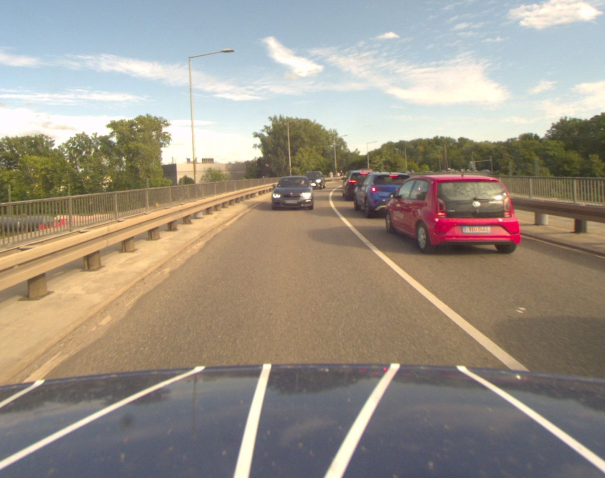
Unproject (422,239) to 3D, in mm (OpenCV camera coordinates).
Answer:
(2199, -24, 7371)

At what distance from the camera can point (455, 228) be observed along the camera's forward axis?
22.3ft

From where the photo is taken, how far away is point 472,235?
6.72m

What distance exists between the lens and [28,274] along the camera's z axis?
3.76 metres

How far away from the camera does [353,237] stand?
9.88m

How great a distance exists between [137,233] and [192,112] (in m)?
15.8

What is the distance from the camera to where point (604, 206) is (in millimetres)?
11590

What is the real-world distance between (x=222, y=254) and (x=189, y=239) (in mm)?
1688

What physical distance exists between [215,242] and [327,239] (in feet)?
9.07

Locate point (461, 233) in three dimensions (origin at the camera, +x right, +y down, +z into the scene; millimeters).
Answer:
(2658, -118, 6740)

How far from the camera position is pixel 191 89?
66.7 feet

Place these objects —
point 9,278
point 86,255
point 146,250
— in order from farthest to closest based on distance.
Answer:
point 146,250, point 86,255, point 9,278

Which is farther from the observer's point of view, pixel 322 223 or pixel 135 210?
pixel 135 210

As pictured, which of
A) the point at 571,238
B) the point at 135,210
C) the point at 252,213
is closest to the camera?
the point at 571,238

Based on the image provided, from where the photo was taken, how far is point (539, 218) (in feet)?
31.1

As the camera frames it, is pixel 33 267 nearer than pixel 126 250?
Yes

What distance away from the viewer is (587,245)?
328 inches

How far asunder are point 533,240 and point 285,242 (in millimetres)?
5572

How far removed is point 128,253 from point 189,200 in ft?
42.0

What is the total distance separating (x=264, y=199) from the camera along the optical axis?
22624 millimetres

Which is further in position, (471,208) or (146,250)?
(146,250)

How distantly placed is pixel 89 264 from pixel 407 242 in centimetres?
687

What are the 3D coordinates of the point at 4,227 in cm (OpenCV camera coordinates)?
(-603, -18, 722)
